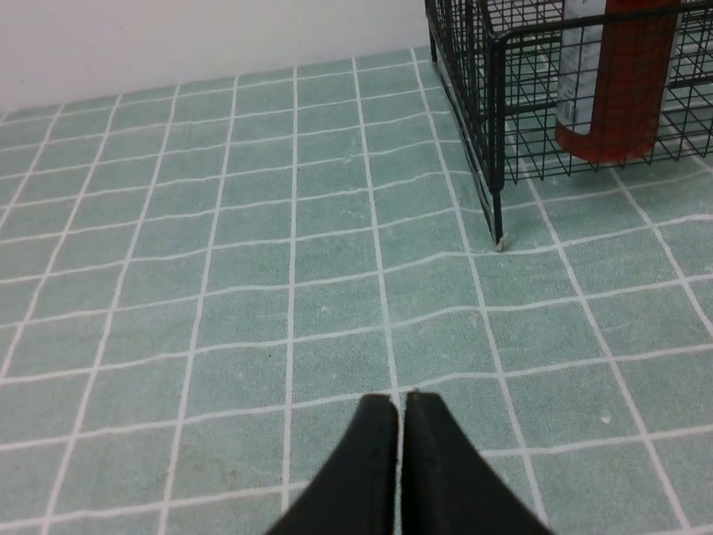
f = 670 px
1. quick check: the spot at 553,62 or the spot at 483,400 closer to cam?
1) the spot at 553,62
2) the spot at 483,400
2)
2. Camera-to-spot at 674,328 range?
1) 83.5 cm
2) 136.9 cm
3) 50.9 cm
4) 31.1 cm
4)
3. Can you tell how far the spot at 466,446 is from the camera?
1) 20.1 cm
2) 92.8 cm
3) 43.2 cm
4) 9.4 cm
4)
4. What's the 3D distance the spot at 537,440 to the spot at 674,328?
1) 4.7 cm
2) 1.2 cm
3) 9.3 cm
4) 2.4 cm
3)
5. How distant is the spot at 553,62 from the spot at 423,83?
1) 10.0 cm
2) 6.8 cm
1)
